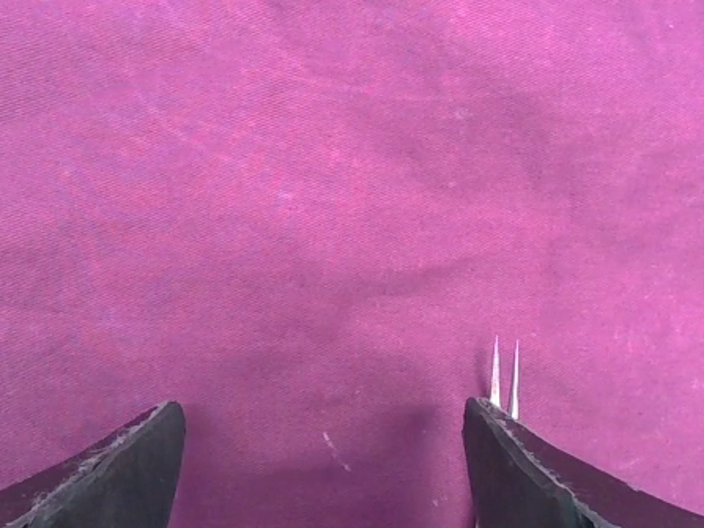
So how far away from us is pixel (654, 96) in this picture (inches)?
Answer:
around 7.4 in
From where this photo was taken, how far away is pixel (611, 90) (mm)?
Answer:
around 185 mm
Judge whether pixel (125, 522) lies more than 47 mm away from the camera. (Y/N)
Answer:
Y
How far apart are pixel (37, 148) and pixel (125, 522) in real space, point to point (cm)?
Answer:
around 9.8 cm
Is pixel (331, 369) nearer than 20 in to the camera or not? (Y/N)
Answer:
Y
